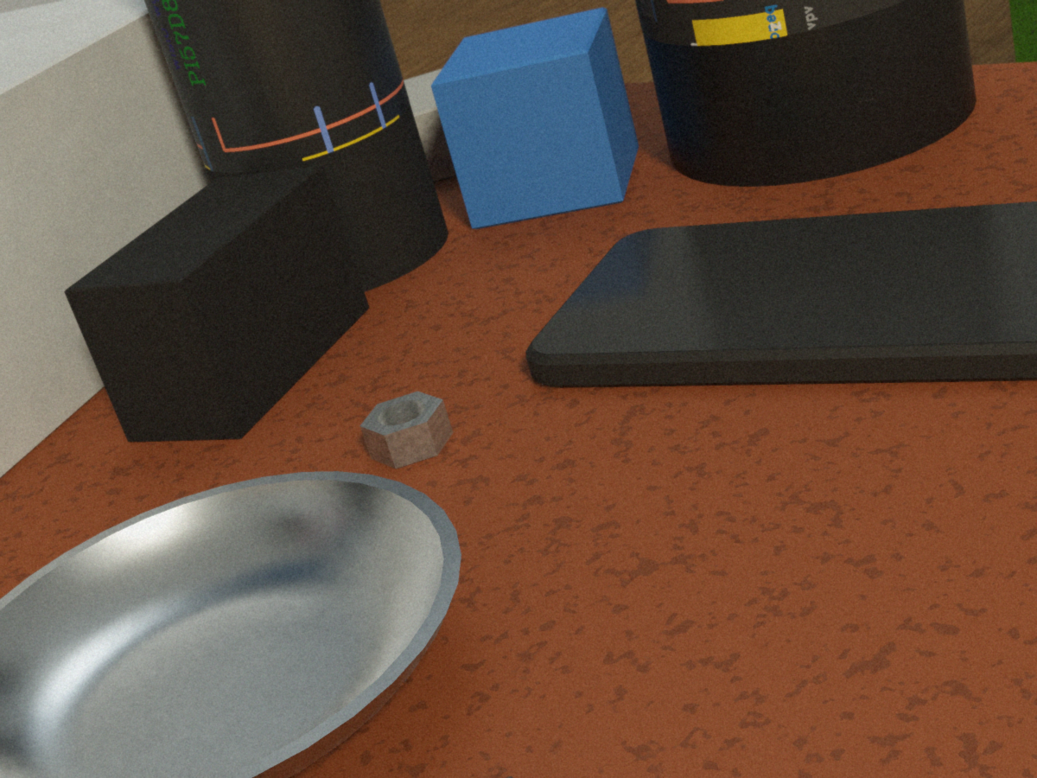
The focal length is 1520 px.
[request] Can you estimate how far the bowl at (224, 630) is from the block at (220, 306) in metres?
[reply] I get 0.098 m.
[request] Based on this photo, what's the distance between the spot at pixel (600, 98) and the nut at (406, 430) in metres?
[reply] Roughly 0.139 m in a straight line.
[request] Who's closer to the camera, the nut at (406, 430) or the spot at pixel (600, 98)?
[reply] The nut at (406, 430).
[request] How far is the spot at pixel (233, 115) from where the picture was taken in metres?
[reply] I'd estimate 0.395 m.
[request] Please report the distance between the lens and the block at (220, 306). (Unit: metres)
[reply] Its depth is about 0.346 m.
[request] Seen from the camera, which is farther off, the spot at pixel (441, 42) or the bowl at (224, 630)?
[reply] It's the spot at pixel (441, 42).
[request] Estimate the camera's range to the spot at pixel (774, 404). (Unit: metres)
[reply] About 0.302 m from the camera.
